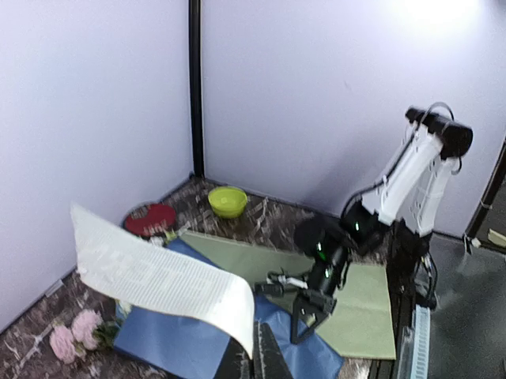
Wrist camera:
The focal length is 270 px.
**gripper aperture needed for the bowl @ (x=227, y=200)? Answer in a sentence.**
I'd estimate 11.2 centimeters.

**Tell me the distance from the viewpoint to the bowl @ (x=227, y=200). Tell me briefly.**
Looks like 84.3 centimeters.

